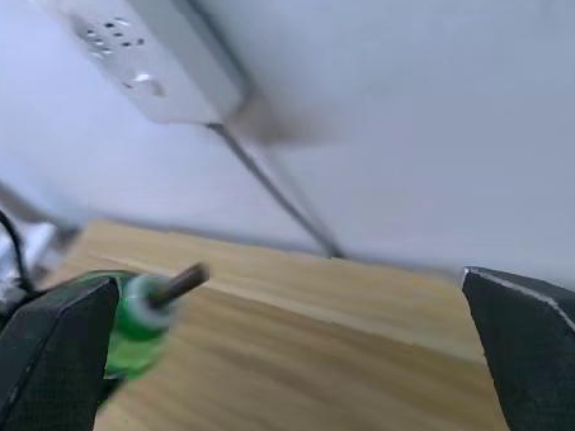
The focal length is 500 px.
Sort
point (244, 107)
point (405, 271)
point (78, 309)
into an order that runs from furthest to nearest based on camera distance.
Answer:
1. point (405, 271)
2. point (244, 107)
3. point (78, 309)

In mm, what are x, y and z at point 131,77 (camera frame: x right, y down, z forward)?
(-90, -79, 283)

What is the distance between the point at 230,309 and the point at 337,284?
0.10 metres

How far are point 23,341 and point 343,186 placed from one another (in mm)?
266

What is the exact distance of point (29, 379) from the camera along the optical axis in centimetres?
6.2

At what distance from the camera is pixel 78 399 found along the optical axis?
7.6cm

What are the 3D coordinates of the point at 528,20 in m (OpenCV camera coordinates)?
(0.080, -0.065, 0.174)

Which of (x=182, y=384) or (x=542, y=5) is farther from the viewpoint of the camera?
(x=182, y=384)

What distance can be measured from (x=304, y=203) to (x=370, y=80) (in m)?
0.15

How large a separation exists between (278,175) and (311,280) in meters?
0.10

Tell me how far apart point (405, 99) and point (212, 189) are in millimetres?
232

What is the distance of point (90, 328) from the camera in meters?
0.08

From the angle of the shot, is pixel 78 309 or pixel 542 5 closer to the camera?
pixel 78 309

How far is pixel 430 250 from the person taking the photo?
13.00 inches

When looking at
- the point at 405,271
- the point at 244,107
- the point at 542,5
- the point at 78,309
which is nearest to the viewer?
the point at 78,309

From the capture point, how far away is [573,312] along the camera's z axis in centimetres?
7.7

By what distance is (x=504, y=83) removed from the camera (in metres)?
0.20

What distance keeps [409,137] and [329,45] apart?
6.1 cm

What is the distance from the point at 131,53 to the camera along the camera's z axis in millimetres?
259

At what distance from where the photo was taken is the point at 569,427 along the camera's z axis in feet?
0.24

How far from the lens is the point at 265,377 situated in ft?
1.18

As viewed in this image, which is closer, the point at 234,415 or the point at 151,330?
the point at 151,330

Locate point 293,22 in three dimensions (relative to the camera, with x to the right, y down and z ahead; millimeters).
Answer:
(3, -86, 225)
